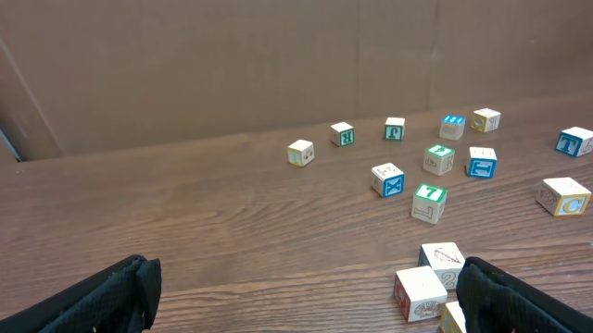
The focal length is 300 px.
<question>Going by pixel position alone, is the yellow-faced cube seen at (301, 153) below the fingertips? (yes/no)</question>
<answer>No.</answer>
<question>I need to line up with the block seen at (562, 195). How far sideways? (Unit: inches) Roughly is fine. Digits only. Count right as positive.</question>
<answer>11</answer>
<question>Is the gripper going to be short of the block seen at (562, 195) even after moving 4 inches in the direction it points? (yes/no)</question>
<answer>Yes.</answer>
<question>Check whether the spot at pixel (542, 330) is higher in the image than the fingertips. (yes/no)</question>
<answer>No.</answer>
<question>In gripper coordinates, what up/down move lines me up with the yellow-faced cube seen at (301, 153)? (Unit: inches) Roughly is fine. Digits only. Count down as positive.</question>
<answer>4</answer>
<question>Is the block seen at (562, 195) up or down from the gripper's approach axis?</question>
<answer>down</answer>
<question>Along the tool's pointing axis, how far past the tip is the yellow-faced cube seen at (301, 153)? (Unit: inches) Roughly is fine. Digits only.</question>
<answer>14</answer>
